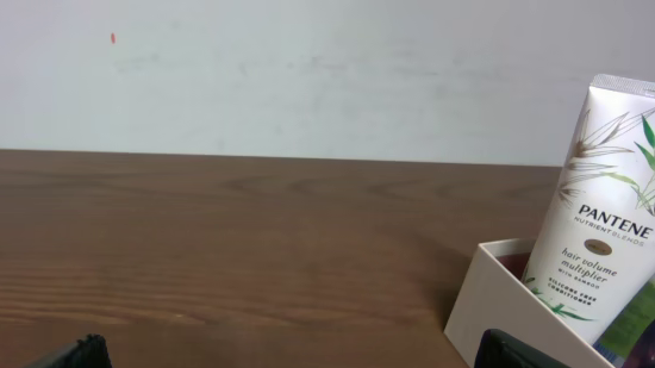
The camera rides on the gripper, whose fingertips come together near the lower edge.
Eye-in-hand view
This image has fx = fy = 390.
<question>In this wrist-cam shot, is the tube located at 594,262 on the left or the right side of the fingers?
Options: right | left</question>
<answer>right</answer>
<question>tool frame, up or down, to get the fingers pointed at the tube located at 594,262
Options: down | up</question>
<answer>down</answer>
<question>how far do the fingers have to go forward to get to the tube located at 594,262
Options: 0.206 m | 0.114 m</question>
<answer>0.114 m</answer>
